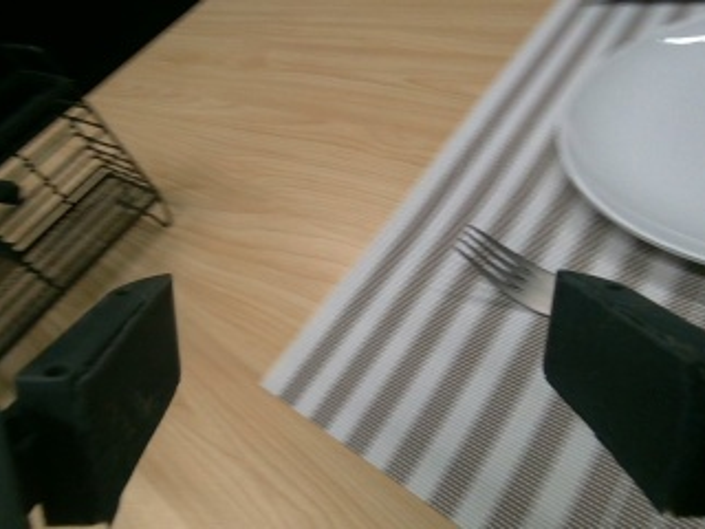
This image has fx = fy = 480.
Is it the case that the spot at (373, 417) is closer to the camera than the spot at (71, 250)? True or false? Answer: True
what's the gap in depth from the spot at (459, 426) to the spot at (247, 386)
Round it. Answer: 4 cm
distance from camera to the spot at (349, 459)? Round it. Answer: 22 cm
